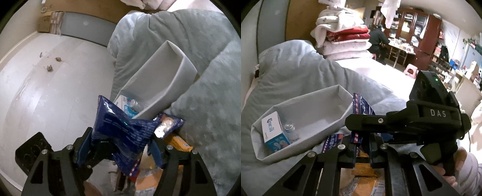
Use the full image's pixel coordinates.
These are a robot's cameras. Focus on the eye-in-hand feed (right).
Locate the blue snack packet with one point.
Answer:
[360, 106]

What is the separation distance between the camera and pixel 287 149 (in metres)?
0.139

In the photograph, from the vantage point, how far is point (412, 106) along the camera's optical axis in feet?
0.225

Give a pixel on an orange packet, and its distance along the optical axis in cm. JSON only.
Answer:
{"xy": [365, 185], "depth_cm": 13.5}

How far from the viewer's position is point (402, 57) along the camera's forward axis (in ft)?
7.834

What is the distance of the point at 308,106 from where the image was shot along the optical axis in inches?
11.52

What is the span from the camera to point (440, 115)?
0.060 m

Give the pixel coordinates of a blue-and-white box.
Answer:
(273, 129)

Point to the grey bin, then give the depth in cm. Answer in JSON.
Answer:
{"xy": [309, 112], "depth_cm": 30.2}

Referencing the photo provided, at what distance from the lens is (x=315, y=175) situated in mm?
47

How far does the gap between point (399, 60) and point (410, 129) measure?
2.877 m

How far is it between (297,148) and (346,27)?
3.213 feet

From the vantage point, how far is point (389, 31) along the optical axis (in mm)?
2452

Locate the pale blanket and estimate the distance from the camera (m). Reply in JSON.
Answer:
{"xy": [297, 71], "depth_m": 0.406}

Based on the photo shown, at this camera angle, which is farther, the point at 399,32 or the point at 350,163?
the point at 399,32

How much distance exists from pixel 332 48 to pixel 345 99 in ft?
2.483

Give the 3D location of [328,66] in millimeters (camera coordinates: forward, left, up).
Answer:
(495, 183, 174)

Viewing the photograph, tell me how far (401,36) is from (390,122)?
3.075 m

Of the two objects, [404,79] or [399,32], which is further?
[399,32]

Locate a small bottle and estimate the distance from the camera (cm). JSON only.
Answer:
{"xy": [291, 131], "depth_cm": 19.8}

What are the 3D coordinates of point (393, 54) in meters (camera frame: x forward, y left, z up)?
(2.430, -0.879, 1.229)

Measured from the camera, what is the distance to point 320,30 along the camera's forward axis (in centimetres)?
71.1

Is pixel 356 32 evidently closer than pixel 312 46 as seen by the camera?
No
